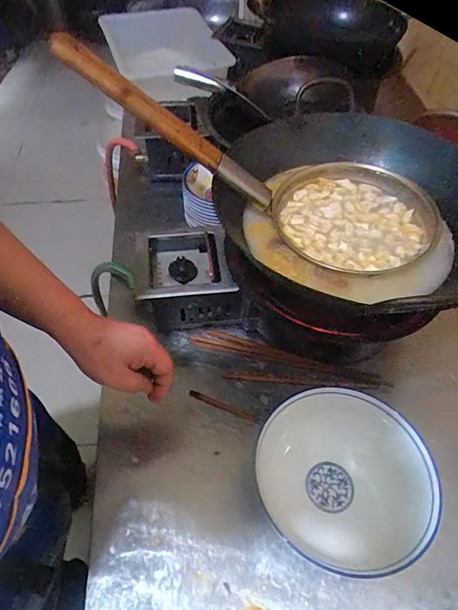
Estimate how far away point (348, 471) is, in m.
0.459
